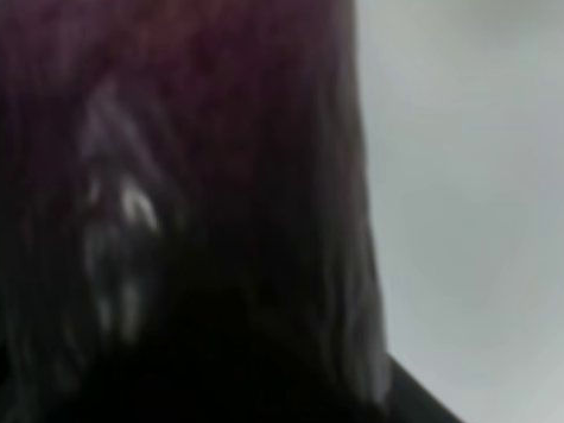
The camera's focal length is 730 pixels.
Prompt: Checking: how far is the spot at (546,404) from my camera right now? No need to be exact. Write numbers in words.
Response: twenty-seven centimetres

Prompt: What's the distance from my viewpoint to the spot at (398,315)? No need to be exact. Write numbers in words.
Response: twenty-eight centimetres

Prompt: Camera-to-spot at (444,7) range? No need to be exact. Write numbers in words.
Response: twenty-five centimetres

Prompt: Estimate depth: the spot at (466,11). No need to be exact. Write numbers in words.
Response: twenty-five centimetres

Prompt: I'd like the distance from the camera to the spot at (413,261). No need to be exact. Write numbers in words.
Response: twenty-eight centimetres

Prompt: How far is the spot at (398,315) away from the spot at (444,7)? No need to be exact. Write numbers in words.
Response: twelve centimetres

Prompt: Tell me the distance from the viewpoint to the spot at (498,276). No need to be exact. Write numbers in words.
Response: twenty-six centimetres

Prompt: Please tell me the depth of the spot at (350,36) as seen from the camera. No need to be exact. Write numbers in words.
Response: twenty-seven centimetres

